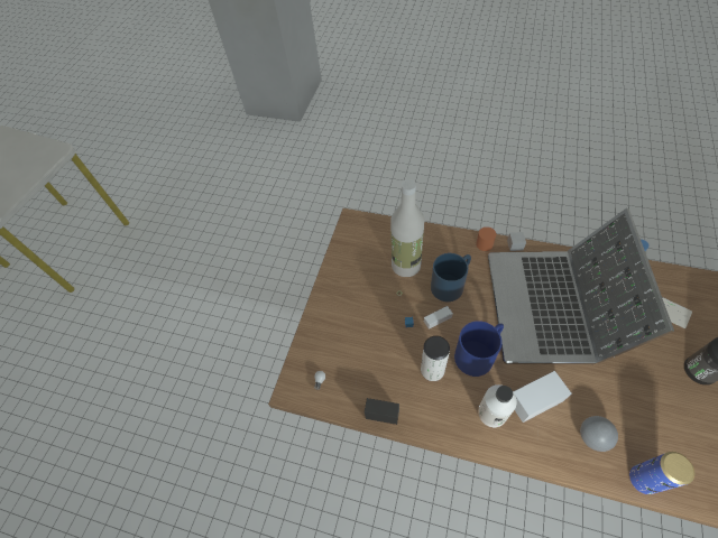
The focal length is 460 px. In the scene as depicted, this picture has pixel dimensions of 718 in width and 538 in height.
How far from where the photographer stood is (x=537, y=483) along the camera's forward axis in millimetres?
1435

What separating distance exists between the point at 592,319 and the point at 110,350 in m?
1.689

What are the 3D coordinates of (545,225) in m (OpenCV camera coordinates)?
(0.801, -0.185, 1.969)

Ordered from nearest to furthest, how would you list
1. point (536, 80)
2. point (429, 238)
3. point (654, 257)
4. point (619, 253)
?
point (619, 253) < point (429, 238) < point (654, 257) < point (536, 80)

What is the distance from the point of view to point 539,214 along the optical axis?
2004 millimetres

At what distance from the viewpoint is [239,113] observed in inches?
99.28

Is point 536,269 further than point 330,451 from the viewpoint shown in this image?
No

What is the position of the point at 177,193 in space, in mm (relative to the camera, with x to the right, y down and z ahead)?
(-878, -367, 2226)

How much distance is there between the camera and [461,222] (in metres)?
2.011

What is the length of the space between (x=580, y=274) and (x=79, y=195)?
2.268m

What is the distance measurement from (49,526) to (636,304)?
1807mm

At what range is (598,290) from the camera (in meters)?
1.047

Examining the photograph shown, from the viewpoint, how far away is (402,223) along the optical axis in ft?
3.317

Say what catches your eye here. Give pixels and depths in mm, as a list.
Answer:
- cylinder [486,239]: 1165 mm
- bottle [497,406]: 879 mm
- block [438,317]: 1082 mm
- laptop [578,299]: 1094 mm

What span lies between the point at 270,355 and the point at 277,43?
55.11 inches

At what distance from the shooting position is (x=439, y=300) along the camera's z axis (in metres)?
1.132

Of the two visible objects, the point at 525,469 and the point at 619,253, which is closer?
the point at 525,469

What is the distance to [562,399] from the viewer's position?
3.118 ft
